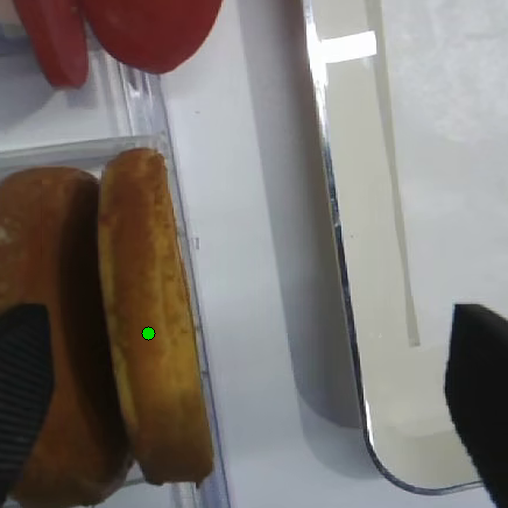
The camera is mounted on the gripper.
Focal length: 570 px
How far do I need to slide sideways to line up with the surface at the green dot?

left 2.2 cm

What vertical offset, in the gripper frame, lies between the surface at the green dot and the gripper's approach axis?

up 0.3 cm

